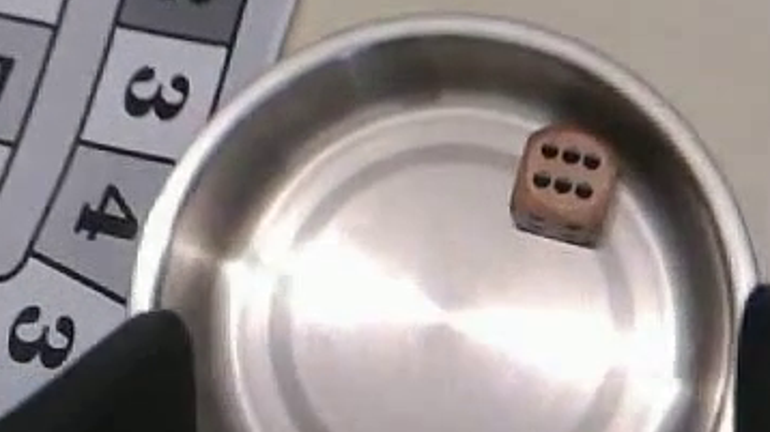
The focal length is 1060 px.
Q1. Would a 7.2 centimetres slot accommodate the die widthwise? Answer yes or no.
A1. Yes

